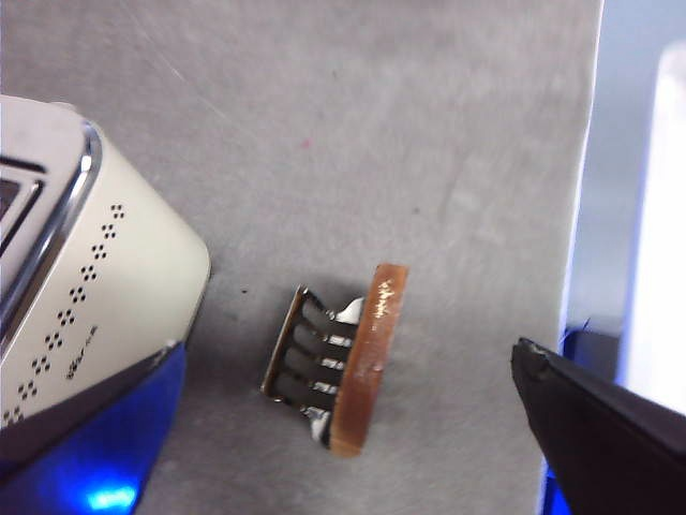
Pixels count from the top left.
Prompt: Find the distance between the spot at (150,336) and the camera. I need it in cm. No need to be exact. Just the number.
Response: 34

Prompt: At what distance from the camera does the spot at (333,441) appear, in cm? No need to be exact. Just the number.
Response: 28

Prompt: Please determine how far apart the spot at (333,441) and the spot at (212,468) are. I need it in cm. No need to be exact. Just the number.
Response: 24

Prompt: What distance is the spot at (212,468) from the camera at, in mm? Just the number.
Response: 55

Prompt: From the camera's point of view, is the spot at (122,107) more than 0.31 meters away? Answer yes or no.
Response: Yes.

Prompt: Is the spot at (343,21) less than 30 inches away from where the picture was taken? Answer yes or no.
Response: Yes.

